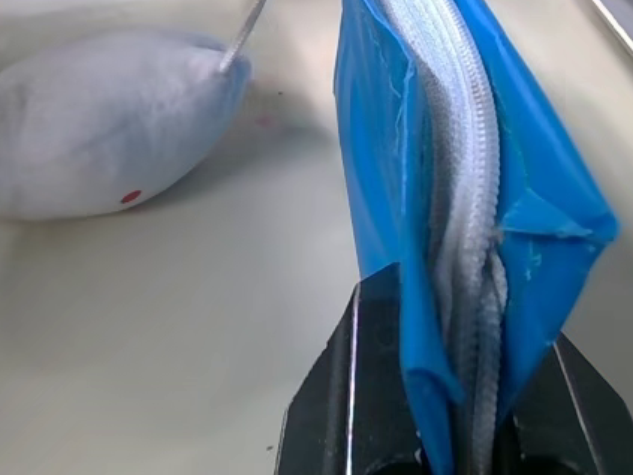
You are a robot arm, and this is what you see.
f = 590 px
Comparing how far the point at (24, 249) and the point at (156, 315) are from the camera, the nearer is the point at (156, 315).
The distance between the camera and the point at (609, 409) comes out to 6.2 cm.
The 3D distance between the point at (488, 391) and the point at (609, 409) comes to 1.4 cm.
The distance from the camera to the point at (534, 249) is 6.4 cm.
